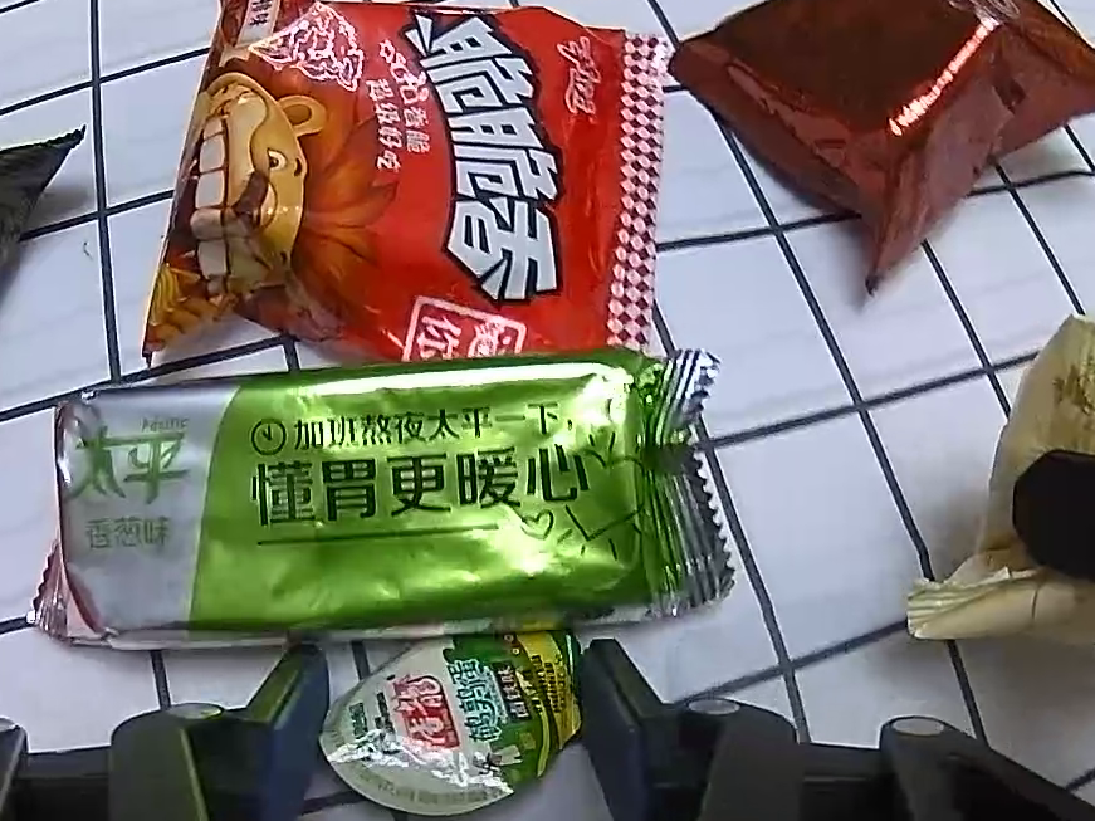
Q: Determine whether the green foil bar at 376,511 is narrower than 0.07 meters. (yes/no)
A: yes
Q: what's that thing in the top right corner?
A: it's a shiny reddish-brown foil packet with pointed corners.
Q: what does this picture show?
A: it shows a close-up of assorted packaged snacks on a white grid-patterned surface, with a dark gripper at the bottom.
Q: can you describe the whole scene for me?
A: several packaged snacks are spread over a white surface with a dark grid pattern. a red bag with a cartoon lion sits behind a green and silver wrapped bar, and a small green and white packet is in front between dark gripper fingers. a shiny reddish-brown packet and a pale yellowish wrapper are on the right, with part of a dark packet at the left edge.
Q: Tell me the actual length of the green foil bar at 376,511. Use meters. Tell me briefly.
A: Measured along its longest side, the green foil bar at 376,511 is about 0.113 meters.
